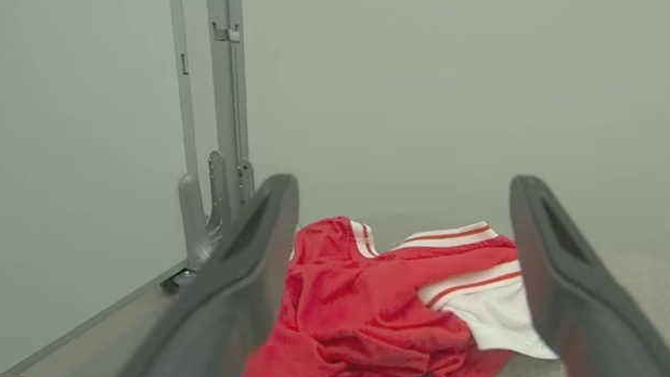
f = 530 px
(1) What's the depth of the spot at pixel (258,106) in this frame, in inches? No need to be exact. Digits only.
Solution: 41
(2) Looking at this photo, what's the depth of the spot at pixel (185,14), in inches? No need to be exact. Digits only.
Solution: 36
(3) Between the spot at pixel (256,164) and the spot at pixel (452,372), which is at greater depth?
Solution: spot at pixel (256,164)
(4) How far is the garment at (371,327) from where the picture was taken, in inches? No need to be exact. Digits only.
Solution: 13
(5) whats closer to the camera the spot at pixel (574,156) or the spot at pixel (343,293)
Solution: spot at pixel (343,293)
(6) How far is it from the spot at pixel (256,164) over to the garment at (371,327), in inches? No need to be exact. Digits only.
Solution: 31
